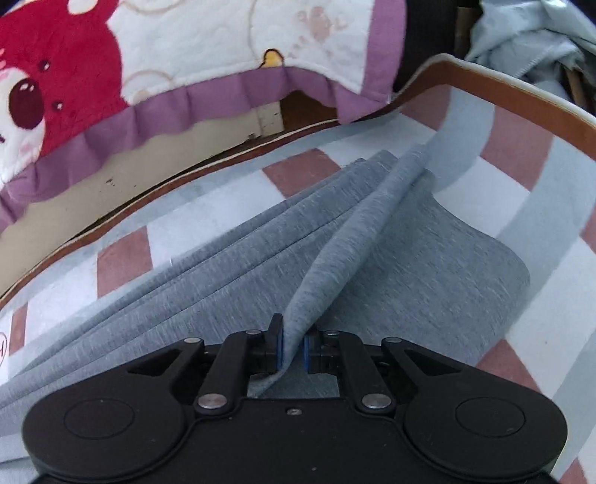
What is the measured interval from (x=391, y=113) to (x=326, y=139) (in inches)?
4.06

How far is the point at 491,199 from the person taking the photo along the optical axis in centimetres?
20.9

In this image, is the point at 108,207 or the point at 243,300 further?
the point at 108,207

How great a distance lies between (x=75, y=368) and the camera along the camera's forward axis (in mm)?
146

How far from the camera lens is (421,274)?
172mm

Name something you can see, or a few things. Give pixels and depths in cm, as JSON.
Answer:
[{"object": "checked mat", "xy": [514, 126], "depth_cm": 17.6}]

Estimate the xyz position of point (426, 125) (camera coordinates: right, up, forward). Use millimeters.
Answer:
(157, 159, 277)

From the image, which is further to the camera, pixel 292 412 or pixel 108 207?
pixel 108 207

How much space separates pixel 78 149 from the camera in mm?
184

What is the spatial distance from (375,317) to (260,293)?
0.231ft

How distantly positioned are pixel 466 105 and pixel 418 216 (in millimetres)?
160

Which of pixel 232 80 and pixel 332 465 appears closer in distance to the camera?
pixel 332 465

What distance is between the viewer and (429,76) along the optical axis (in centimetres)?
24.6

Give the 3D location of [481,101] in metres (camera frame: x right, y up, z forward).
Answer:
(0.188, 0.158, 0.199)

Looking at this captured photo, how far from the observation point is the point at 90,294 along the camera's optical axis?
21.5 centimetres

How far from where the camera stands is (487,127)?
8.13 inches

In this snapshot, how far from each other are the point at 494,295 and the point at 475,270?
23 millimetres

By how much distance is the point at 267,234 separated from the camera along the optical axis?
0.616ft
